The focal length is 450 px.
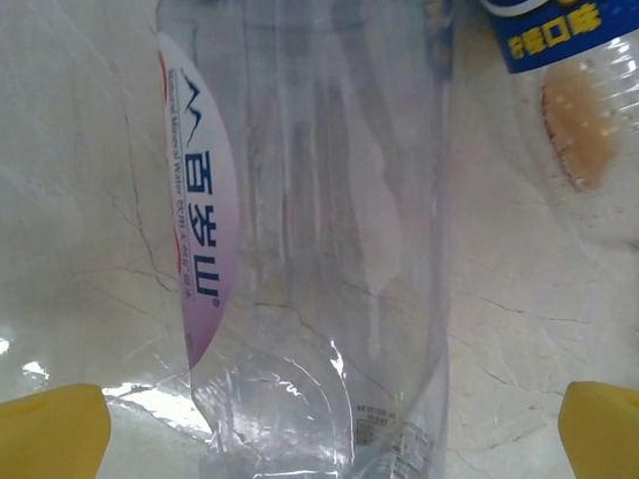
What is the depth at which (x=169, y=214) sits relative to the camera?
115mm

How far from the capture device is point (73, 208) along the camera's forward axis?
0.110 metres

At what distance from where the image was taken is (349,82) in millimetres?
119

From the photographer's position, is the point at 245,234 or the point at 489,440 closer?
the point at 245,234

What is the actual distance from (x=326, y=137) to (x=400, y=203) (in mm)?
28

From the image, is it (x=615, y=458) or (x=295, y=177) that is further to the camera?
(x=295, y=177)

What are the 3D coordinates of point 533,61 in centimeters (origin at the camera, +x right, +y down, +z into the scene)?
(4.3, -3.6, 8.9)

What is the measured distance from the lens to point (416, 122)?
4.91 inches

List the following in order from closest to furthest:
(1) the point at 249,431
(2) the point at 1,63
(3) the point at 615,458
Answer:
(3) the point at 615,458, (2) the point at 1,63, (1) the point at 249,431

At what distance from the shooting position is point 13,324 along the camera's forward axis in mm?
111

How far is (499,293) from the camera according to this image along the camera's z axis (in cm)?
14.0

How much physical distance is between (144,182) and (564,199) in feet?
0.403

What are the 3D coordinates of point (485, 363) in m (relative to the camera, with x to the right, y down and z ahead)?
(0.053, 0.039, 0.143)

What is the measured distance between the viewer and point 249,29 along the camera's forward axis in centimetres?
11.2

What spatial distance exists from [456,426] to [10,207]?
14.0 centimetres

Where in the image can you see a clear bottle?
[325, 245]

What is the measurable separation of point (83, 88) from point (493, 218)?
0.115 meters

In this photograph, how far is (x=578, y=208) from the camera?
14.1 centimetres
